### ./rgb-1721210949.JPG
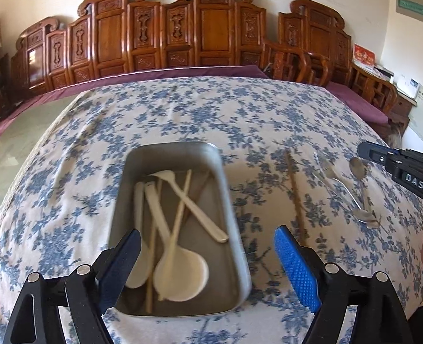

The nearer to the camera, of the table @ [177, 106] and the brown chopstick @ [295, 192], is the brown chopstick.
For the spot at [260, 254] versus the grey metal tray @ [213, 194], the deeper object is the grey metal tray @ [213, 194].
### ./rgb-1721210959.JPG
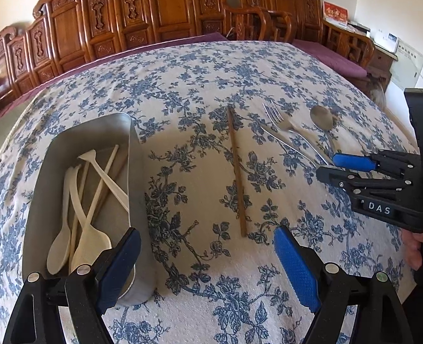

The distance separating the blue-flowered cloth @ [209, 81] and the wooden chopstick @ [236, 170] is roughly 0.232 m.
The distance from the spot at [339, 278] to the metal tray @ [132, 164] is 0.178 m.
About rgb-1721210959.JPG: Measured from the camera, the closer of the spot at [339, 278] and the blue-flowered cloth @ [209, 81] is the spot at [339, 278].
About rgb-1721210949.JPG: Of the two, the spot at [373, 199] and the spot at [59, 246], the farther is the spot at [373, 199].
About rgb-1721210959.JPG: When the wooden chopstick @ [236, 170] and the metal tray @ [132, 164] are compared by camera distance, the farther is the wooden chopstick.
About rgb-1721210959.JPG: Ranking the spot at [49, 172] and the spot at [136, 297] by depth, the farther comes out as the spot at [49, 172].
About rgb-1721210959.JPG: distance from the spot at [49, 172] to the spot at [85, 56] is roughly 1.216 m
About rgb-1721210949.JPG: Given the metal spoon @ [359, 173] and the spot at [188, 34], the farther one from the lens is the spot at [188, 34].
